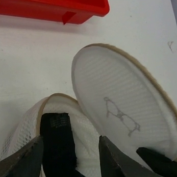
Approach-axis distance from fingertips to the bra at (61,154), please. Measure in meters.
0.042 meters

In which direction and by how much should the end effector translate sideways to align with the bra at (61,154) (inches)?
Left by 0.8 inches

